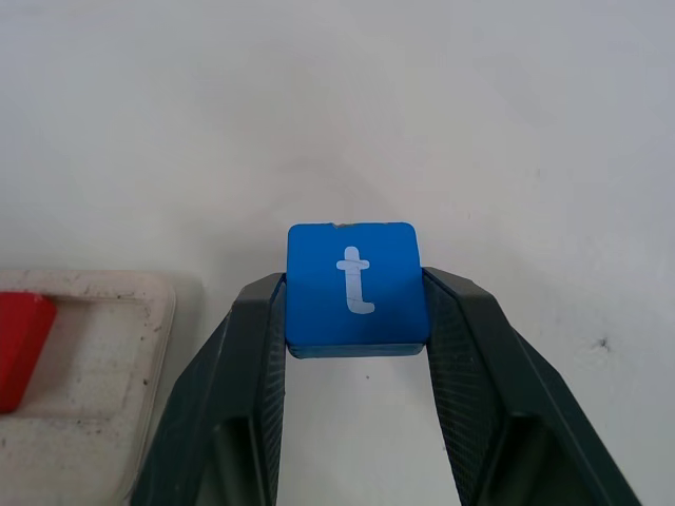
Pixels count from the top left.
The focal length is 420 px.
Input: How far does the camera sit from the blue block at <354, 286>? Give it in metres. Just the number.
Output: 0.096
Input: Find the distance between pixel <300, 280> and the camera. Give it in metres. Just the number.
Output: 0.097
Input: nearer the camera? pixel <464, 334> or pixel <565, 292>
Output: pixel <464, 334>
